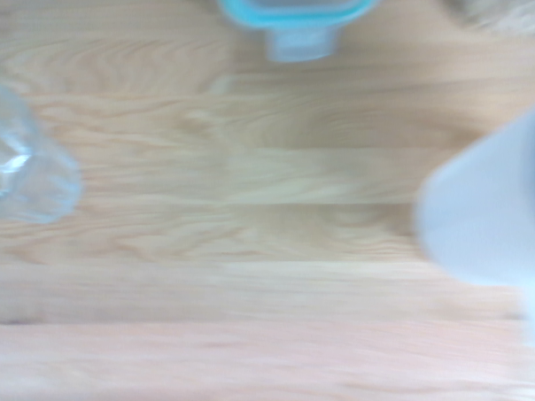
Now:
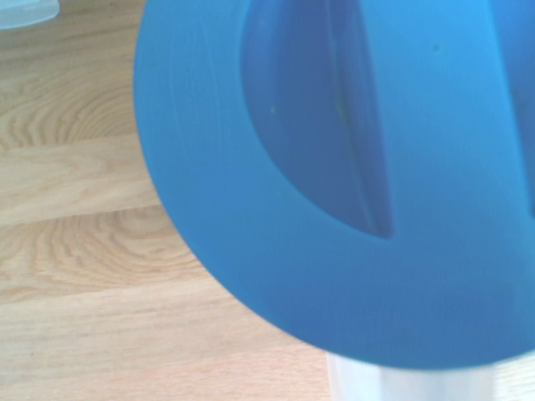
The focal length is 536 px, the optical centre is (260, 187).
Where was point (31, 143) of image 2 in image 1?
[265, 145]
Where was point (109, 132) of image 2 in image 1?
[324, 144]
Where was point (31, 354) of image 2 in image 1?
[254, 302]
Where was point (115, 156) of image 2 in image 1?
[327, 162]
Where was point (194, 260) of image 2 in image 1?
[380, 248]
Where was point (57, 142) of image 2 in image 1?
[284, 147]
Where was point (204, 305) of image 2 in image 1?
[386, 283]
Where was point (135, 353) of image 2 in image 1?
[332, 311]
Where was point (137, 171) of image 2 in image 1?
[343, 175]
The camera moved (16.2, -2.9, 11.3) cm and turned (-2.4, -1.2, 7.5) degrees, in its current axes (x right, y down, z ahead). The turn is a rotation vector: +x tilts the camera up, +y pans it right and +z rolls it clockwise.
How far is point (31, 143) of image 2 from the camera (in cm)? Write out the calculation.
Same point in image 1: (265, 145)
Lens distortion: small
Corrected for the turn = (265, 145) rotated by (2.4, 1.2, -7.5) degrees = (269, 121)
Disparity in x = 269 - 31 = 238 px
Pixels from centre = 269 - 260 = 9 px
Depth = (focal length · move right - pixels from centre · move ahead) / disparity = (536 · 16.2 - 9 · 11.3) / 238 = (8683.2 - 101.7) / 238 = 8581.5 / 238 = 36.1 cm
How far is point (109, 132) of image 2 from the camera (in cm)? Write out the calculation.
Same point in image 1: (324, 144)
Lens distortion: small
Corrected for the turn = (324, 144) rotated by (2.4, 1.2, -7.5) degrees = (328, 112)
Disparity in x = 328 - 109 = 219 px
Pixels from centre = 328 - 260 = 68 px
Depth = (focal length · move right - pixels from centre · move ahead) / disparity = (536 · 16.2 - 68 · 11.3) / 219 = (8683.2 - 768.4) / 219 = 7914.8 / 219 = 36.1 cm
